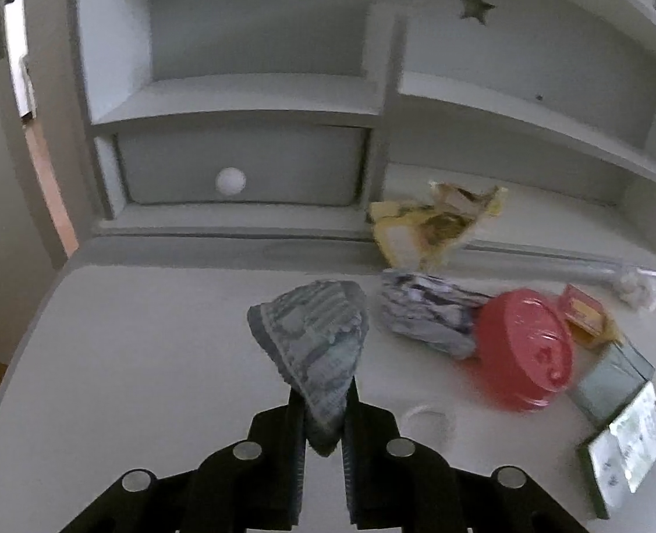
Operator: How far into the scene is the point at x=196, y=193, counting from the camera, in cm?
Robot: 32.6 cm
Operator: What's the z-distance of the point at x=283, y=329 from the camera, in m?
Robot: 0.113 m
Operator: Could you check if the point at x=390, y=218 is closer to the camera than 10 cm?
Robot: no
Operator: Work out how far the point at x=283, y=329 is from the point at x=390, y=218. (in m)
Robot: 0.199 m
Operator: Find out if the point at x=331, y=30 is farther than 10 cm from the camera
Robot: yes
